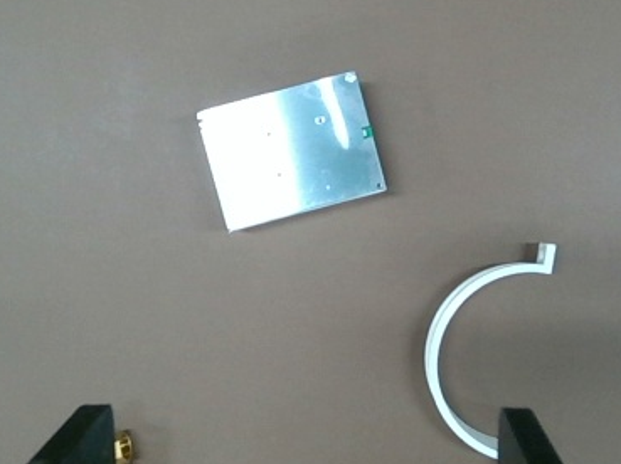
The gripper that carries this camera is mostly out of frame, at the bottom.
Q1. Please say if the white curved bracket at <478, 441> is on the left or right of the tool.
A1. right

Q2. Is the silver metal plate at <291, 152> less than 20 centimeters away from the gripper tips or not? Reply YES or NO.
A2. NO

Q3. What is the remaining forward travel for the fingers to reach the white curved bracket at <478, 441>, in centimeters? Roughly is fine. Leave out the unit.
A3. 36

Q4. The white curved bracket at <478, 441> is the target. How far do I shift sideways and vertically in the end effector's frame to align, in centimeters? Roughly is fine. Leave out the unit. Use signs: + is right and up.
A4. [12, -17]

